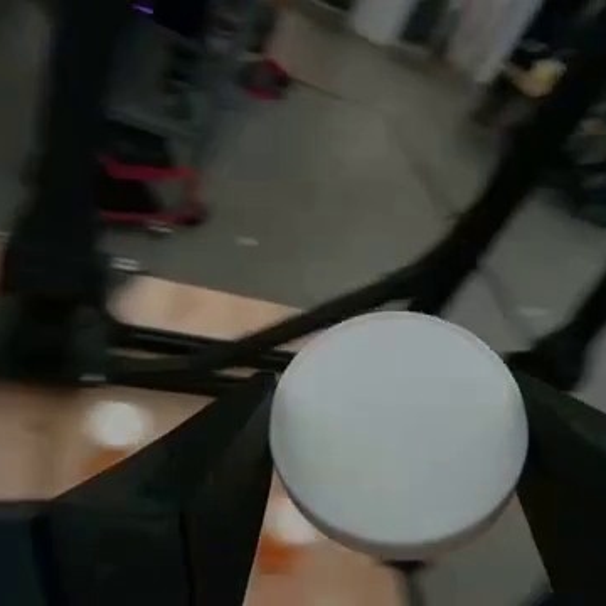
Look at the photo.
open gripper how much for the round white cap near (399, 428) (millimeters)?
46 mm
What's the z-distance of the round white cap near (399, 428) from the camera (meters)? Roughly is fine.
0.10 m
